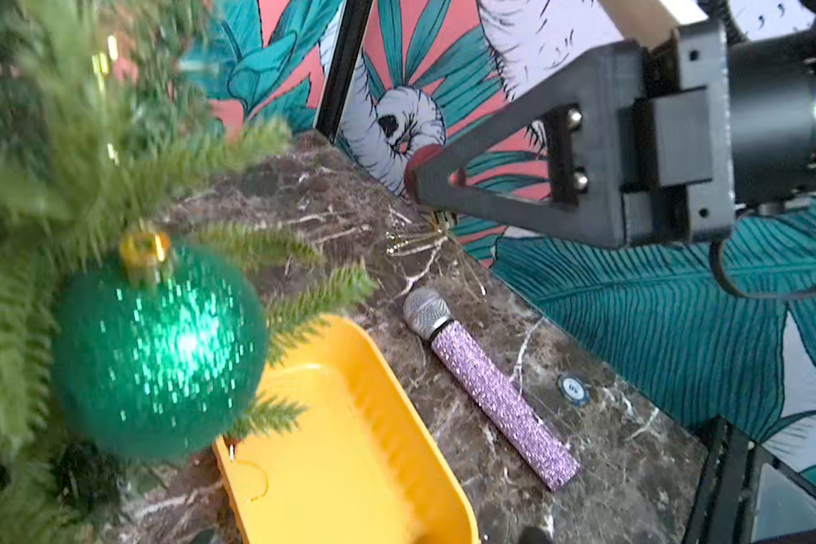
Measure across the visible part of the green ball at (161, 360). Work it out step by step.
Real span ≈ 4.3 cm
Edges: (147, 285), (179, 456)
Span in the image = √((179 − 147)² + (456 − 285)²) = 174 px
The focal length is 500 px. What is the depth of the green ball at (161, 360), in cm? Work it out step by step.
Depth = focal length × real span ÷ span in the image = 500 × 4.3 ÷ 174 = 12.4 cm
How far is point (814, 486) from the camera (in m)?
0.598
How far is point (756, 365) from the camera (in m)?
0.601
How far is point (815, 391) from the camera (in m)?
0.570
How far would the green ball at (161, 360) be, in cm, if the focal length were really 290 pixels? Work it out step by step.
Depth = focal length × real span ÷ span in the image = 290 × 4.3 ÷ 174 = 7.2 cm
